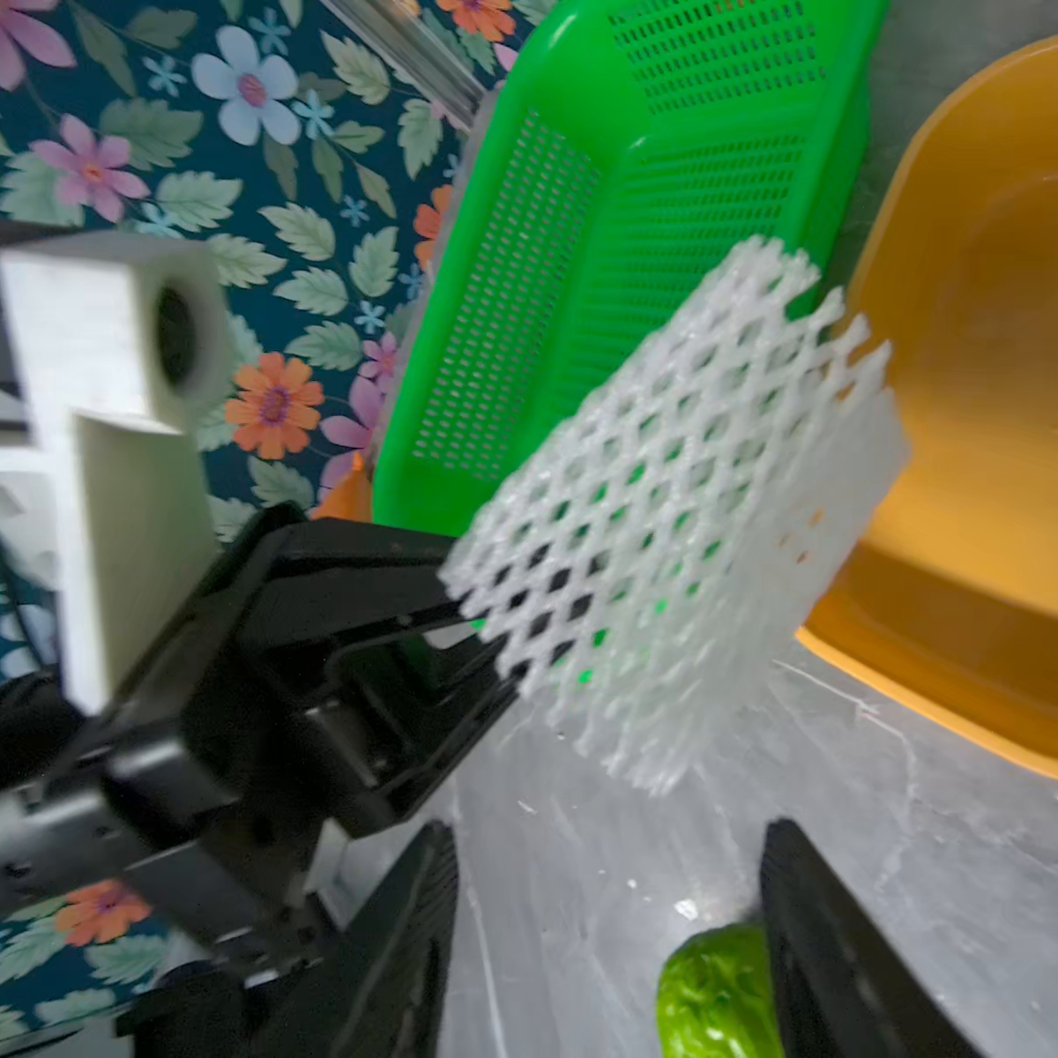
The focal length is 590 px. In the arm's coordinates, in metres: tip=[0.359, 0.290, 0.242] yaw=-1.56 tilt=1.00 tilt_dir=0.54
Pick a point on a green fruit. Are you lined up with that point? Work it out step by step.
Green fruit: at (713, 986)
Going straight down, the gripper lands at: (914, 789)
Gap right in the picture: about -0.074 m
Gap up in the picture: about -0.070 m
Picture right, in the arm's axes = (cos(yaw), sin(yaw)) = (cos(-1.56), sin(-1.56)) = (0.011, -1.000)
Picture up, in the arm's axes = (-sin(yaw), cos(yaw)) = (1.000, 0.011)
Move = gap right * picture right + gap up * picture up = -0.074 * (0.011, -1.000) + (-0.070) * (1.000, 0.011) = (-0.071, 0.073) m
Goal = tip + move = (0.359, 0.290) + (-0.071, 0.073) = (0.288, 0.363) m
Distance to move = sqrt((-0.071)^2 + 0.073^2) = 0.102 m
Lined up (within 0.02 m)? 0.102 >= 0.02, so no
